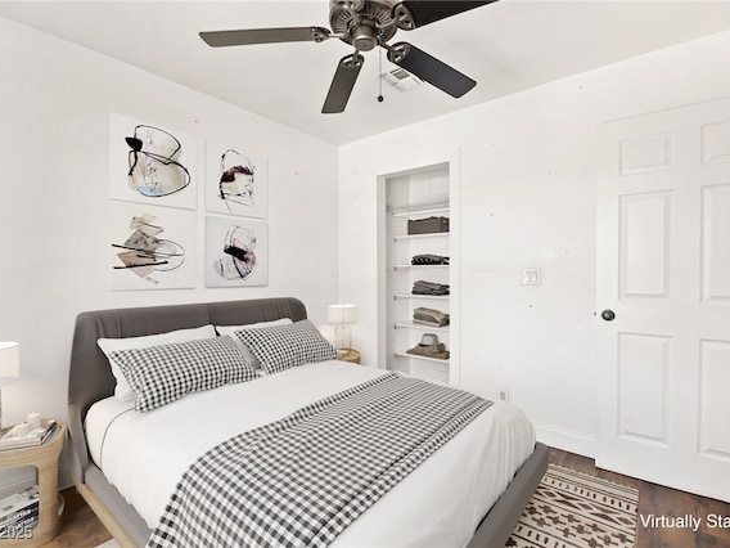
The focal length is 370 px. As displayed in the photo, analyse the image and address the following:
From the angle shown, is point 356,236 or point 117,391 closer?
point 117,391

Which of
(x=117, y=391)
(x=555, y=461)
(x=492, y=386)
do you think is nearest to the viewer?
(x=117, y=391)

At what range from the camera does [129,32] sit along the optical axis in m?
2.12

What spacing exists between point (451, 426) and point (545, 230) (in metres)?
1.74

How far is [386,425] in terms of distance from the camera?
62.8 inches

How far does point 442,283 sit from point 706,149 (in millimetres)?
2153

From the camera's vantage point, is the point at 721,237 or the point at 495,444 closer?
the point at 495,444

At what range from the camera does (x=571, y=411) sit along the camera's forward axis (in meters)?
2.58

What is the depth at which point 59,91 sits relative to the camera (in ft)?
7.13

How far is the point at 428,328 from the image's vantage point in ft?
11.9

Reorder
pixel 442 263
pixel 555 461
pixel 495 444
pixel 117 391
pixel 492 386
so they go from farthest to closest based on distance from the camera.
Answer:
pixel 442 263, pixel 492 386, pixel 555 461, pixel 117 391, pixel 495 444

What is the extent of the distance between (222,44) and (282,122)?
5.80 feet

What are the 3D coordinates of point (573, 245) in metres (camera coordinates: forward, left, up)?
(2.57, -1.46, 0.20)

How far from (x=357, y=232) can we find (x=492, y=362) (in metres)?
1.79

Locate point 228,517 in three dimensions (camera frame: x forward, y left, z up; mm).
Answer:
(1123, 409, -730)

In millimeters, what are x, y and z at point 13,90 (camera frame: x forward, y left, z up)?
(2021, 1875, 978)

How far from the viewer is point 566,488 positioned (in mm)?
2137

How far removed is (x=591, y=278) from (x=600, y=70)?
4.53ft

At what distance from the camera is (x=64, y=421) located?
2192 millimetres

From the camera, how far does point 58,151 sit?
7.10 ft

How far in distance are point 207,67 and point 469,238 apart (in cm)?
225

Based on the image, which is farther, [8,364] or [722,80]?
[722,80]

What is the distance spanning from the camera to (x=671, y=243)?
2.18m
